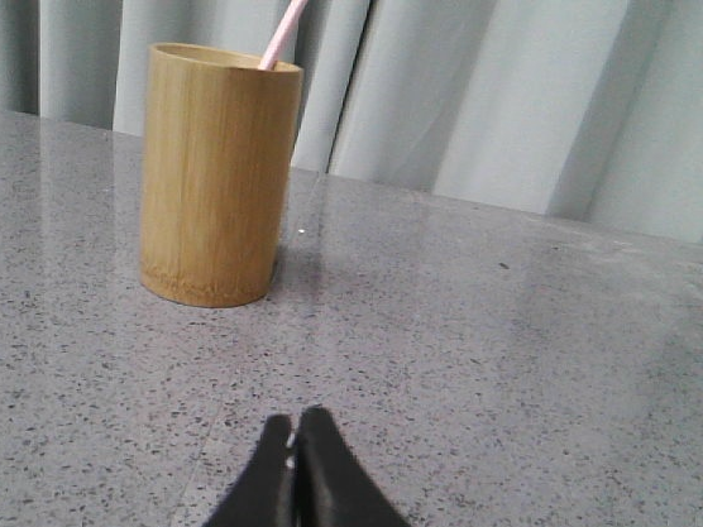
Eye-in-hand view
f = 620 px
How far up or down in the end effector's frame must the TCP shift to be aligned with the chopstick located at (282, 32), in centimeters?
8.3 cm up
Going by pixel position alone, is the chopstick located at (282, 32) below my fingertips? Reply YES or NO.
NO
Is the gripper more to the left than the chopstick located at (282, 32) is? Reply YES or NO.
NO
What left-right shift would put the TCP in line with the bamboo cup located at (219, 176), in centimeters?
4.2 cm to the left
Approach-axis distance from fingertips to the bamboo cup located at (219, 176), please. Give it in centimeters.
21.3 cm
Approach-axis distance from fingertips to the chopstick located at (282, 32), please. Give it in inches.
11.2 in
